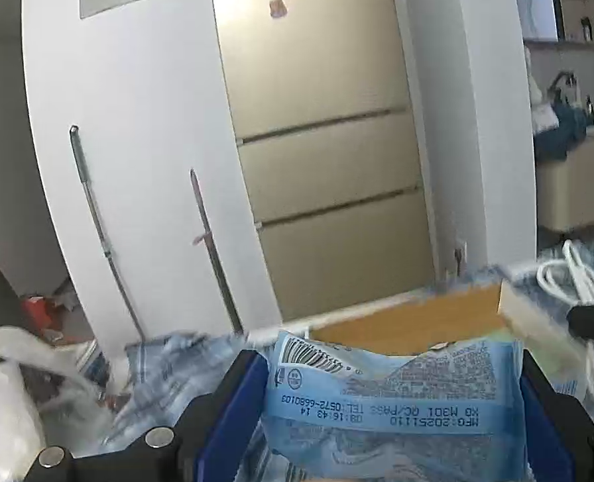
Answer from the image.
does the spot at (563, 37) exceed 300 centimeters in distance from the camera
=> No.
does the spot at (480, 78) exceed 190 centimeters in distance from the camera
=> No.
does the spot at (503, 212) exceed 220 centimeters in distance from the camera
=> No.
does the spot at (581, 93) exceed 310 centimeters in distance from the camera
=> No.
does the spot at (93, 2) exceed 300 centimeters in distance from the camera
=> No.
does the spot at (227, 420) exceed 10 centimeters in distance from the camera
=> No.
